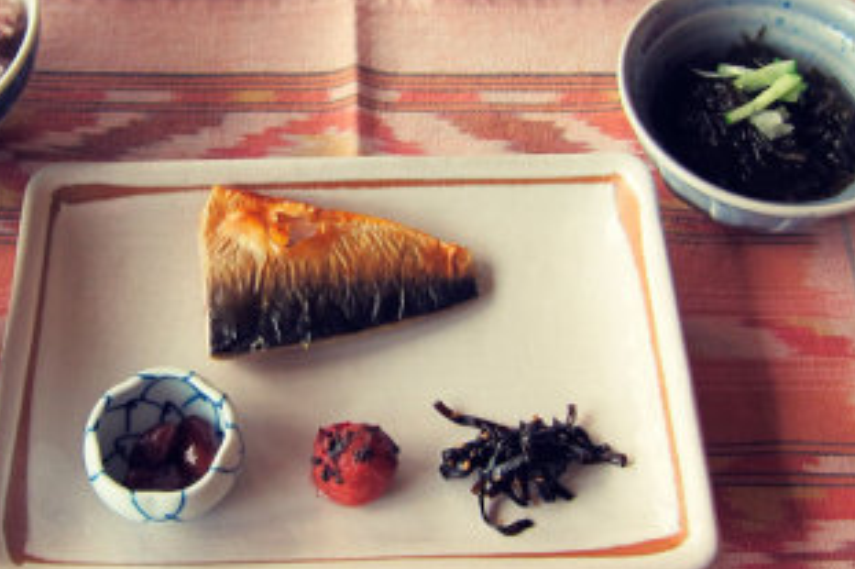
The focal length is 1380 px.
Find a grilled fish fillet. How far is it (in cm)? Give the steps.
Location: (317, 273)
Opposite edges: (204, 270), (474, 279)
Apparent size = √((474 - 204)² + (279 - 270)²) = 270 px
True size ≈ 8.7 cm
Distance from the camera = focal length × true size / apparent size = 1380 × 8.7 / 270 = 44.5 cm
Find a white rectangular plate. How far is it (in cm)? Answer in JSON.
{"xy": [394, 375], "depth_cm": 44.1}
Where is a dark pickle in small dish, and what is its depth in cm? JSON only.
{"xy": [762, 125], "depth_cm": 46.2}
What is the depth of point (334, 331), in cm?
44.2
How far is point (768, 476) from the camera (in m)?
0.433
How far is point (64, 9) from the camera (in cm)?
53.5
